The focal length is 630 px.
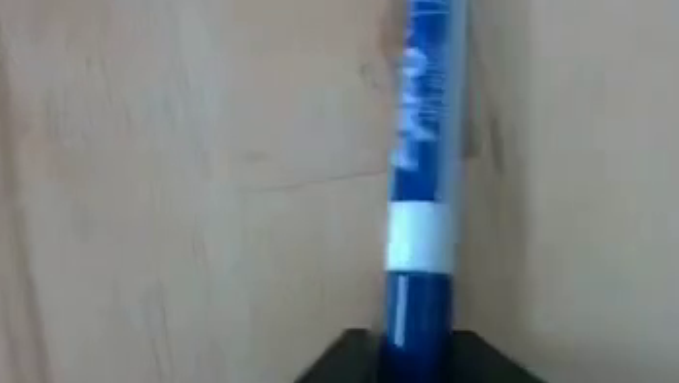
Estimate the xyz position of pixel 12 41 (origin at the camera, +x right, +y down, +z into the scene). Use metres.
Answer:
(-0.049, -0.022, 0.099)

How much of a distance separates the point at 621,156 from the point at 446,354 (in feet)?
0.13

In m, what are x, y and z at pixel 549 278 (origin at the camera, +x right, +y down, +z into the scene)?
(0.030, 0.013, 0.089)

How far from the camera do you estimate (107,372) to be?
0.09m

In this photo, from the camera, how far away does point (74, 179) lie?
3.76 inches

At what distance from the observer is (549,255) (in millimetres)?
90

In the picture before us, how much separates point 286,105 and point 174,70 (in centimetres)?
1.8

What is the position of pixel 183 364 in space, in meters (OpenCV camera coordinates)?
(-0.023, 0.025, 0.091)

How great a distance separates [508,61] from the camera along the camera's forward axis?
94mm

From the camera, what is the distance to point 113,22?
98mm

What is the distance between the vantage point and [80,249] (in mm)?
94

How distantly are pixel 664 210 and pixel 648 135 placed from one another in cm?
1.1

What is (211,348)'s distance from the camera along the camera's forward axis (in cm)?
9.1

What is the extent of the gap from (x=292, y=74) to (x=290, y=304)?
0.111 feet

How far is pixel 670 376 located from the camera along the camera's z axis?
0.09m

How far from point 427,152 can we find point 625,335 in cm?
3.9

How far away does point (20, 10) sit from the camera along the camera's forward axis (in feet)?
0.33

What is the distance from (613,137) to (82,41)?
8.0 centimetres
